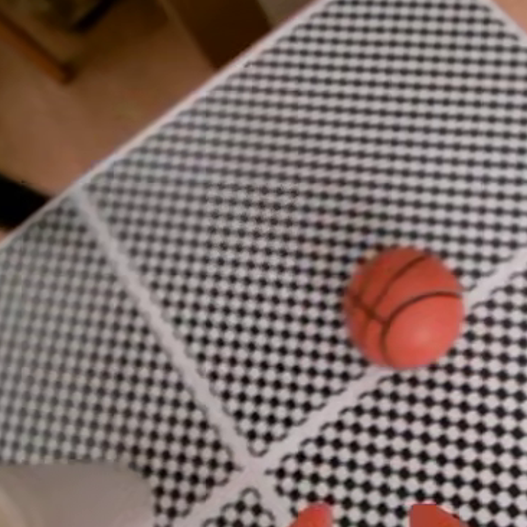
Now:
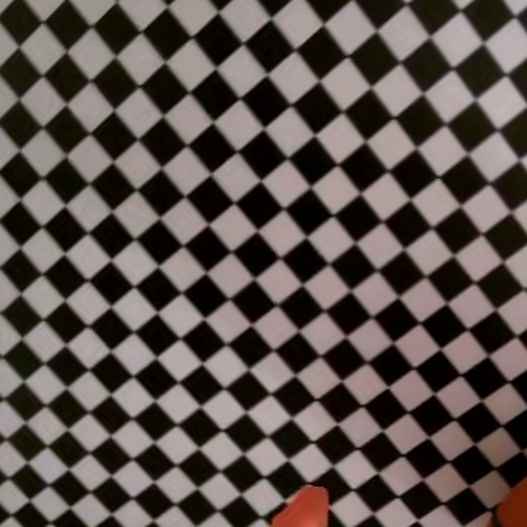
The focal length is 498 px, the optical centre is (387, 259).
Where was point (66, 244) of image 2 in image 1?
[244, 220]
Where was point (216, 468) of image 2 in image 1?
[294, 318]
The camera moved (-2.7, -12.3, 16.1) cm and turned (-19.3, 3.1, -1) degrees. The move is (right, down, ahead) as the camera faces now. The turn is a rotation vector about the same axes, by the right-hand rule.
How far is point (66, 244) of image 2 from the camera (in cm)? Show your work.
Match in image 1: (244, 220)
Lens distortion: small
With the camera's turn undone = (244, 220) rotated by (19.3, -3.1, 1) degrees = (202, 34)
Parallax in y = 34 − 244 = -210 px
Pixels from centre = 34 − 259 = -225 px
Depth = (focal length × move down − pixels from centre × move ahead) / parallax = (498 × (-12.3) − (-225) × 16.1) / (-210) = (-6125.4 − (-3622.5)) / (-210) = -2502.9 / (-210) = 11.9 cm
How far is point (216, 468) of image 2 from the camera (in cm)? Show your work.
Match in image 1: (294, 318)
Lens distortion: small
With the camera's turn undone = (294, 318) rotated by (19.3, -3.1, 1) degrees = (264, 146)
Parallax in y = 146 − 468 = -322 px
Pixels from centre = 146 − 259 = -113 px
Depth = (focal length × move down − pixels from centre × move ahead) / parallax = (498 × (-12.3) − (-113) × 16.1) / (-322) = (-6125.4 − (-1819.3)) / (-322) = -4306.1 / (-322) = 13.4 cm
